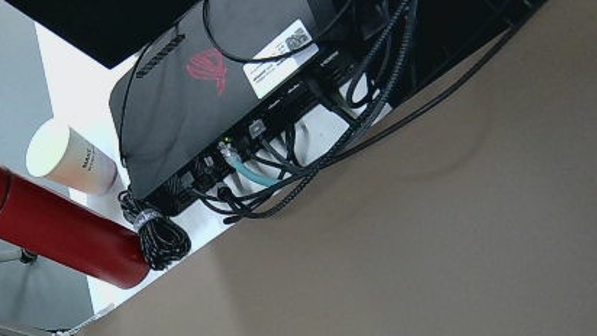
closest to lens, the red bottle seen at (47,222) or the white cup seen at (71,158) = The red bottle
